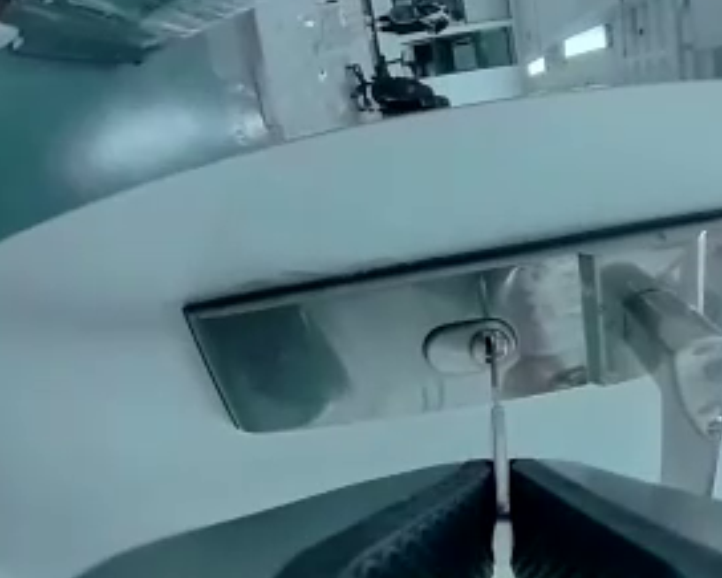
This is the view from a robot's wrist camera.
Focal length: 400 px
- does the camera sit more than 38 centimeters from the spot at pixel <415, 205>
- no
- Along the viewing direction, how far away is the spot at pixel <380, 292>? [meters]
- 0.180 meters
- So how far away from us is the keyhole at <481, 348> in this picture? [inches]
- 7.2 inches
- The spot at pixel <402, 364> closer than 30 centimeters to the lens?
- yes
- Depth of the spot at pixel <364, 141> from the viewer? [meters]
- 0.164 meters
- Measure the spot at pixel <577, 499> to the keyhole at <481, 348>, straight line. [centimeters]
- 11.4 centimeters
